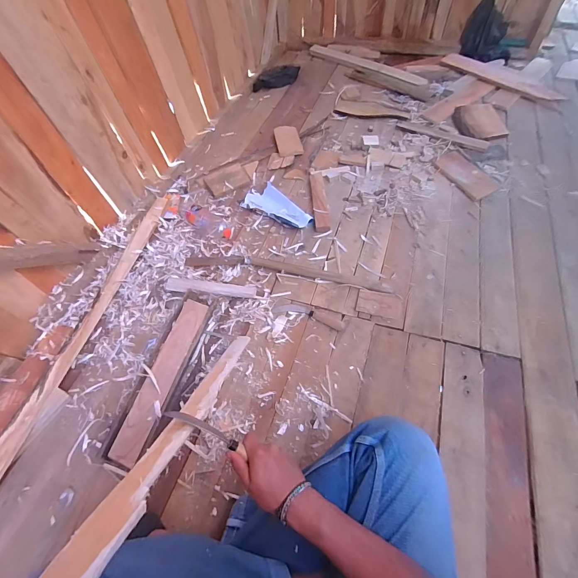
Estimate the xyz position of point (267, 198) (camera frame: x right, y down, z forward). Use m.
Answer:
(-0.078, -0.324, 1.140)

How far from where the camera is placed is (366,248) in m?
1.004

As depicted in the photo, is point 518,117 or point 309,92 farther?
point 309,92

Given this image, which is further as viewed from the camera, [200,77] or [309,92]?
[309,92]

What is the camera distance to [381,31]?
1.751 metres

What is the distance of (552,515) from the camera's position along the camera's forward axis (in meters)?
0.604

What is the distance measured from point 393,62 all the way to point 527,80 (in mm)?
653

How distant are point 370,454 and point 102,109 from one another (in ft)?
3.727

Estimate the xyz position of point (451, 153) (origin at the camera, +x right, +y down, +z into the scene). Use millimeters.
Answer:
(614, -513, 1209)

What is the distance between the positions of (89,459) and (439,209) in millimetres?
1193

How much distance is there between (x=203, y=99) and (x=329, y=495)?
4.902 feet

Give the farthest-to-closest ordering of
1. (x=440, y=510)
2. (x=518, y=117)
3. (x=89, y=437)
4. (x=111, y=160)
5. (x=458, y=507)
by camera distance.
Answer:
1. (x=518, y=117)
2. (x=111, y=160)
3. (x=89, y=437)
4. (x=458, y=507)
5. (x=440, y=510)

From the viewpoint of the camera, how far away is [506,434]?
0.687m

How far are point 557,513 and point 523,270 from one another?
2.051ft

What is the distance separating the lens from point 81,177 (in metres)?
0.934

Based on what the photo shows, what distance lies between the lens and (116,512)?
1.082 feet

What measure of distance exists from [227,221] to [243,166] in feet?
0.948

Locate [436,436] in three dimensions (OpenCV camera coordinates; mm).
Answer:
(314, 313, 680)

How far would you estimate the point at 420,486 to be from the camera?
0.457 m

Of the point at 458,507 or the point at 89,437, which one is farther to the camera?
the point at 89,437

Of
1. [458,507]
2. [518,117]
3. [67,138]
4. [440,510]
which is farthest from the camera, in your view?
[518,117]

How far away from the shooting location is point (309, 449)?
2.265 feet

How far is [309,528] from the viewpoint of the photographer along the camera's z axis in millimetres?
418
